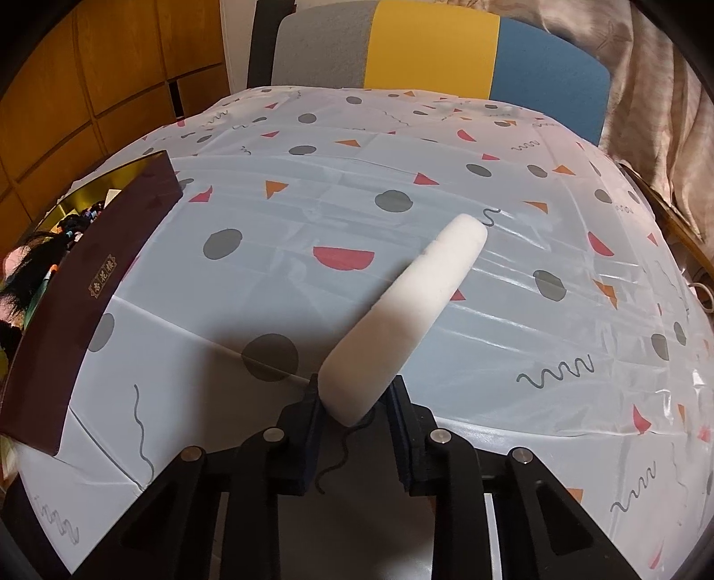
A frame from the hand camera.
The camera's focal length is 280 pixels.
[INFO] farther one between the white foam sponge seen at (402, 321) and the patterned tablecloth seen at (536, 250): the patterned tablecloth
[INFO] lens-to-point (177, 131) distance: 401mm
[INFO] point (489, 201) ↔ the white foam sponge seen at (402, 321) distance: 208mm
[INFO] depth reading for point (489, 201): 221mm
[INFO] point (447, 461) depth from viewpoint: 68mm
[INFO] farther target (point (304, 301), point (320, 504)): point (304, 301)
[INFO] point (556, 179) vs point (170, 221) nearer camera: point (170, 221)
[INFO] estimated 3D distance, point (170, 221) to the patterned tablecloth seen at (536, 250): 317mm
